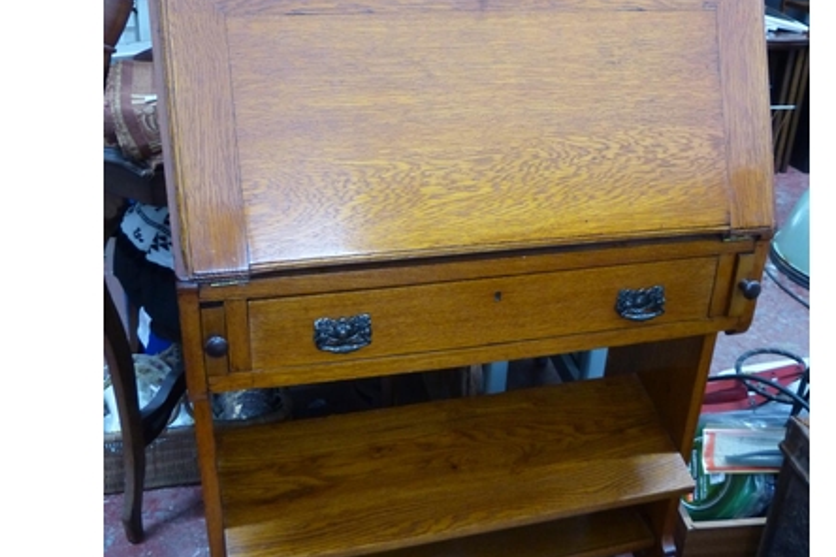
Operator: What's the distance between the oak writing bureau at pixel <454, 202> and the long drawer at pixel <464, 313>?
(A) 0.4 feet
(B) 0.2 feet
Robot: (A)
Operator: Please tell me the depth of the long drawer as seen from the camera.
(A) 2.6 feet
(B) 1.3 feet
(C) 5.1 feet
Robot: (C)
Operator: What's the physical length of the long drawer?
(A) 0.7 feet
(B) 2.0 feet
(C) 0.4 feet
(D) 1.2 feet
Robot: (B)
Operator: Estimate how far the desk lid panel at pixel <450, 106> lies from the middle shelf at pixel <439, 473> in the physical scene.
(A) 3.4 feet
(B) 1.8 feet
(C) 0.9 feet
Robot: (B)
